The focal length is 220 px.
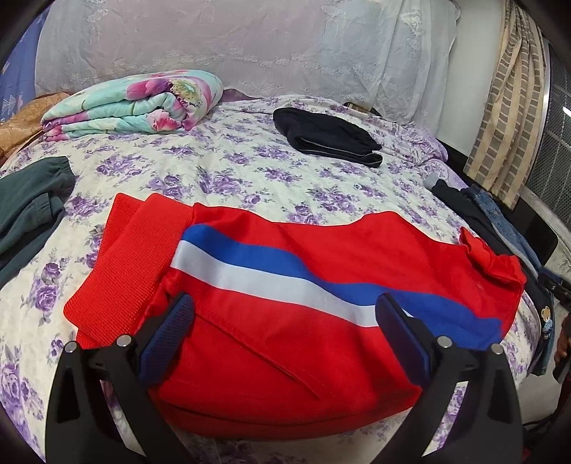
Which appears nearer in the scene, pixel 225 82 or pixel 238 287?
pixel 238 287

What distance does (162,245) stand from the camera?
0.11 meters

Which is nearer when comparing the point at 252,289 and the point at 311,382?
the point at 311,382

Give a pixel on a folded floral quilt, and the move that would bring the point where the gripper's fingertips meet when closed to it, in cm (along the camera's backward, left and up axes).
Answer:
(136, 104), offset (-17.1, 29.0, 29.2)

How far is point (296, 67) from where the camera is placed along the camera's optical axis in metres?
0.62

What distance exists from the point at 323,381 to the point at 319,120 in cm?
61.7

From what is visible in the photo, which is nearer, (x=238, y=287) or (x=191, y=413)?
(x=191, y=413)

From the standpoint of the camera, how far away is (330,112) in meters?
0.66

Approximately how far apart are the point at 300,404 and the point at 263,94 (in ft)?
2.81

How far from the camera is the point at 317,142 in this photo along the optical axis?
0.46 meters

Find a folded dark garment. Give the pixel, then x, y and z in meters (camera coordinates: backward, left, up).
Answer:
(328, 139), at (-0.500, -0.113, 0.235)

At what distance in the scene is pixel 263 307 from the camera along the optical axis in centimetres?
11.7

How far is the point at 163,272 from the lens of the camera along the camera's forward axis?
0.10 meters

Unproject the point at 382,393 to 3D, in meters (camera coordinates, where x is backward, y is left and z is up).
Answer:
(-0.090, -0.056, -0.090)

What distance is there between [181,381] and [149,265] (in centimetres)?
6.0

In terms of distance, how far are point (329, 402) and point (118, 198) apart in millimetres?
173

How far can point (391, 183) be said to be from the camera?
1.454 feet

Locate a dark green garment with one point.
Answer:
[29, 203]

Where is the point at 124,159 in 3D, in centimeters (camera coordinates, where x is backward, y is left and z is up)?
(-22.9, 21.8, 10.3)

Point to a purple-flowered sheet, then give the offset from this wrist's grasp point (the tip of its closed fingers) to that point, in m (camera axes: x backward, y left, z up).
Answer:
(228, 168), offset (-0.162, 0.076, 0.128)

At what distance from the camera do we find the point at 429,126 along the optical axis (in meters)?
0.84
